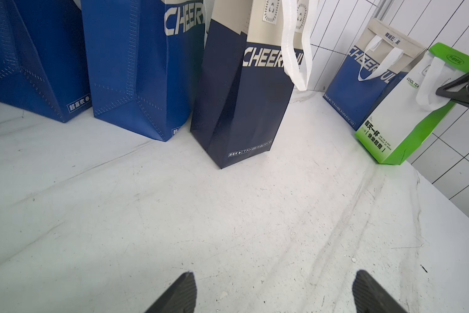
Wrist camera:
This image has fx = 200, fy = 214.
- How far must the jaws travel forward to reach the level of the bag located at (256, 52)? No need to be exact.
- approximately 21 centimetres
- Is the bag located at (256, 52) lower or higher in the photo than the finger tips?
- higher
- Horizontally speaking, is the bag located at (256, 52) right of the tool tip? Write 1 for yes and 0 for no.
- 0
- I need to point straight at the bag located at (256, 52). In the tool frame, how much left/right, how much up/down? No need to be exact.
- 1 centimetre left / 9 centimetres up
